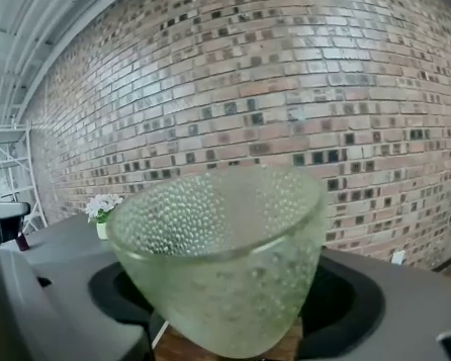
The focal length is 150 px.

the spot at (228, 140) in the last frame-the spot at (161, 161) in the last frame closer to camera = spot at (228, 140) in the last frame
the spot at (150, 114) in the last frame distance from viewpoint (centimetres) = 67.2
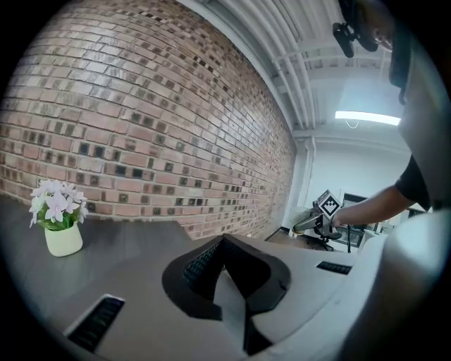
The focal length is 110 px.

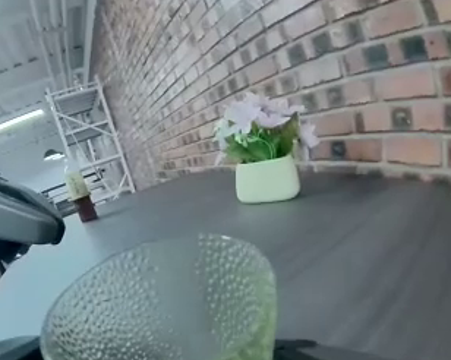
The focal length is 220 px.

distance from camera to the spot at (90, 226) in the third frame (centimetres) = 56.5
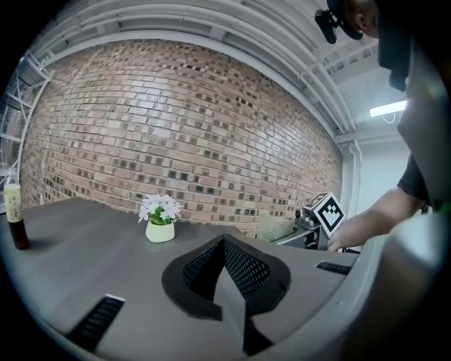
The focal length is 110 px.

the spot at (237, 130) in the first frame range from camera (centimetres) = 60.0
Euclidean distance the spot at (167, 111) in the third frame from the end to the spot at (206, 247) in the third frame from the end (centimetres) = 61.0
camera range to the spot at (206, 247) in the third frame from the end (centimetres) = 8.0
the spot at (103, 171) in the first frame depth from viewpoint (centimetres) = 84.0
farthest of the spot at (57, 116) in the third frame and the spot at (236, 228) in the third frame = spot at (57, 116) in the third frame
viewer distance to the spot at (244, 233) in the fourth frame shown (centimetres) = 82.4
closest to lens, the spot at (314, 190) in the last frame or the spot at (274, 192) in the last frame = spot at (274, 192) in the last frame
